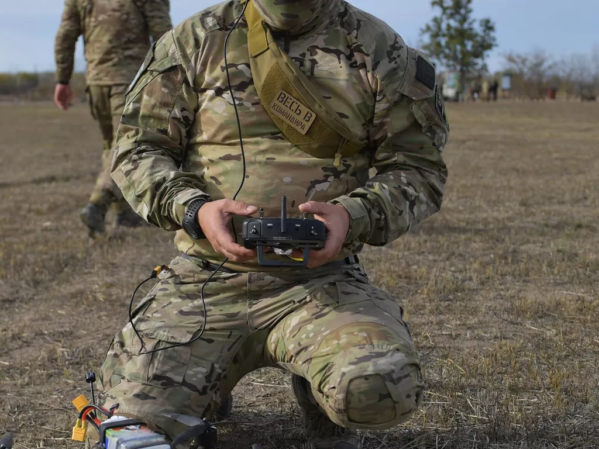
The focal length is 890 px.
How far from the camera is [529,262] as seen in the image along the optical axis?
5896 millimetres

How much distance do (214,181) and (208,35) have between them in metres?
0.50

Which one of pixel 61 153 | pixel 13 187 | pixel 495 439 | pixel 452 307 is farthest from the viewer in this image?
pixel 61 153

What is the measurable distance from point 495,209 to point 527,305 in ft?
12.0

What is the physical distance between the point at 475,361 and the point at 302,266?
1.57 m

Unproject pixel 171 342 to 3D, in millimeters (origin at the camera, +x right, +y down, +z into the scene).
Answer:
(-419, 389, 2902)

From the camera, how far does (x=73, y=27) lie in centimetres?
753

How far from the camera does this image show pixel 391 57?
3.00m

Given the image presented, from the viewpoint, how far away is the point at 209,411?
291cm

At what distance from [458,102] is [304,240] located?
4449 centimetres

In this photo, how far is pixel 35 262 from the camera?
21.9ft

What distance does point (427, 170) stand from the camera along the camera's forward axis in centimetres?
303

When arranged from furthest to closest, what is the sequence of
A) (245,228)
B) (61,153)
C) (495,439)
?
(61,153)
(495,439)
(245,228)

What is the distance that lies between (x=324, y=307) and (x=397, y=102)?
0.73 meters

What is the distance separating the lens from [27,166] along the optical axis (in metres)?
14.9

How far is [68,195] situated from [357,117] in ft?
26.7

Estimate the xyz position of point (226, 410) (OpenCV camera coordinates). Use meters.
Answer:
(-0.29, 0.72, 3.45)

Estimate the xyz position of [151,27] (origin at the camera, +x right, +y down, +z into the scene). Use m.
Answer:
(-1.23, -1.65, 7.37)

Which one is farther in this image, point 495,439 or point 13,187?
point 13,187

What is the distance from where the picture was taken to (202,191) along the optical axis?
9.58ft

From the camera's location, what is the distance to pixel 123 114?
316 cm

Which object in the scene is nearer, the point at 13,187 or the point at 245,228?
the point at 245,228

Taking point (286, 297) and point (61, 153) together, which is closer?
point (286, 297)
